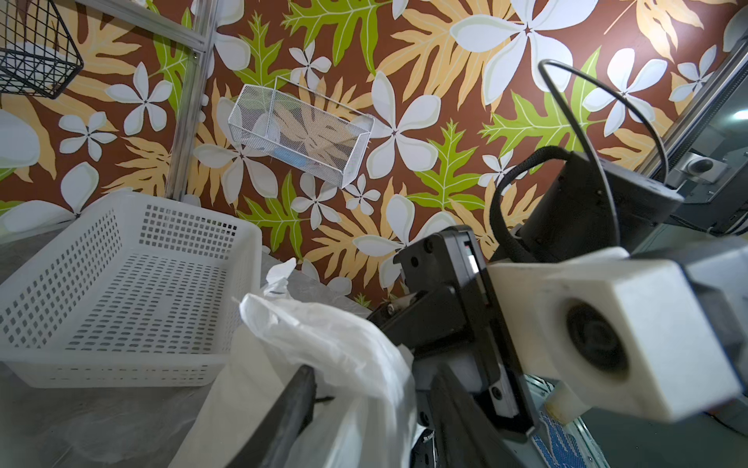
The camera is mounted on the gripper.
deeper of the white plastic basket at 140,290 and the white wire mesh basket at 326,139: white wire mesh basket
